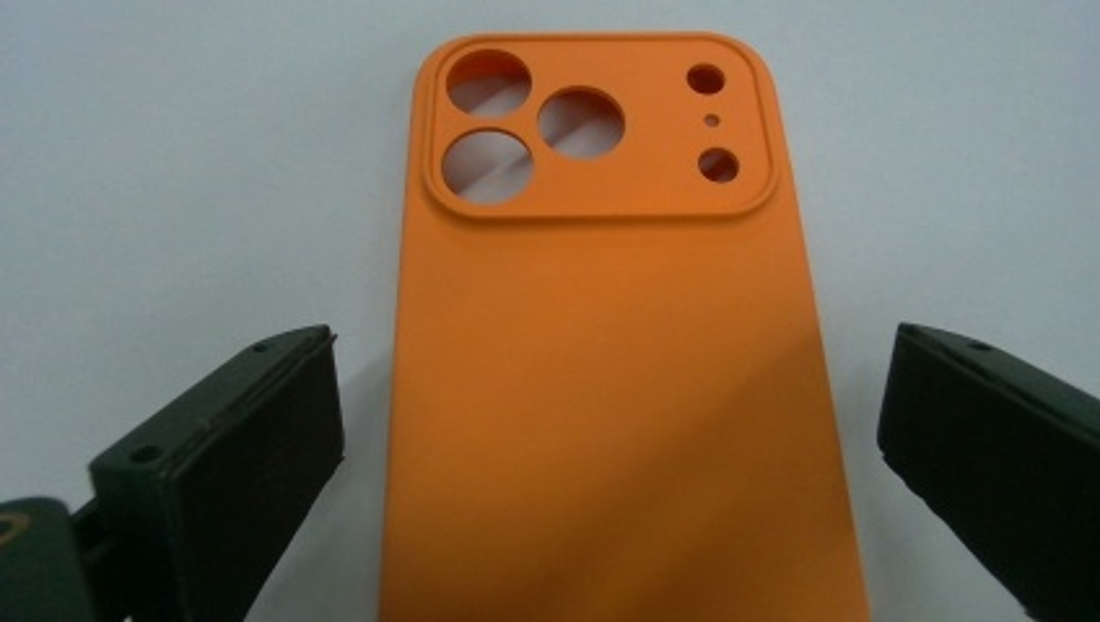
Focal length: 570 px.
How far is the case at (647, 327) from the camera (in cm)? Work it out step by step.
True size ≈ 7.5 cm
Opposite edges: (398, 327), (818, 327)
Size in pixels = 818 − 398 = 420 px
Depth = focal length × true size ÷ size in pixels = 570 × 7.5 ÷ 420 = 10.2 cm
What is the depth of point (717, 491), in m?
0.087
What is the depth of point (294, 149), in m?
0.123
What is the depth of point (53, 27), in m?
0.132
